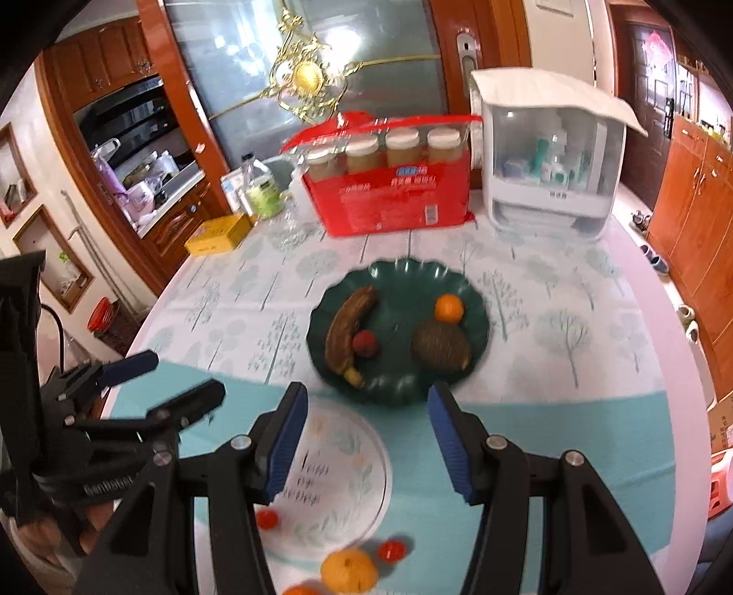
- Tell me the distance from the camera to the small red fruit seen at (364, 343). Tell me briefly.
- 33.9 centimeters from the camera.
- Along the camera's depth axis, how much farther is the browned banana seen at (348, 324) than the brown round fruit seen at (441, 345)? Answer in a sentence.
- The browned banana seen at (348, 324) sits 6.9 centimeters further back.
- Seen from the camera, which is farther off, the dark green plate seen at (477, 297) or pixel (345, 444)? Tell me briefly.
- Looks like the dark green plate seen at (477, 297).
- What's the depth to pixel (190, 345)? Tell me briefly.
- 44.9 centimeters from the camera.
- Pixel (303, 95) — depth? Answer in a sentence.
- It's 47.9 centimeters away.
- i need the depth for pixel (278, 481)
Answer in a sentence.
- Pixel (278, 481) sits about 7.1 centimeters away.
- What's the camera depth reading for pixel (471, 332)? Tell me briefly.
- Depth: 33.0 centimeters.
